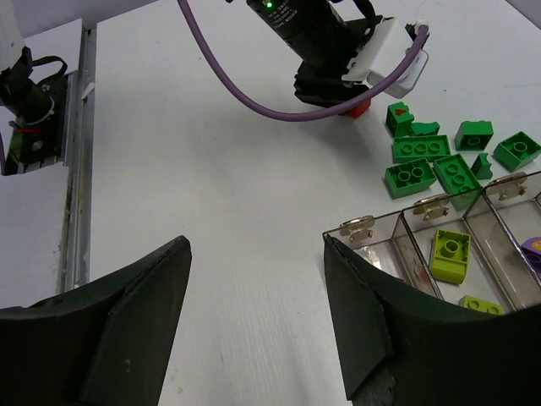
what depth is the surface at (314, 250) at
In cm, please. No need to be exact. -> 38 centimeters.
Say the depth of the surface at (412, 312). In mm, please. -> 69 millimeters.
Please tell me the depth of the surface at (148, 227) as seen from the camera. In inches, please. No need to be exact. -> 18 inches.
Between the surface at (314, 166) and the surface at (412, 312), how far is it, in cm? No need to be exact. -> 38 centimeters.
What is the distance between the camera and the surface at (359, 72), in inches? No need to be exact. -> 12 inches.
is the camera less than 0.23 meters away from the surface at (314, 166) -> No.
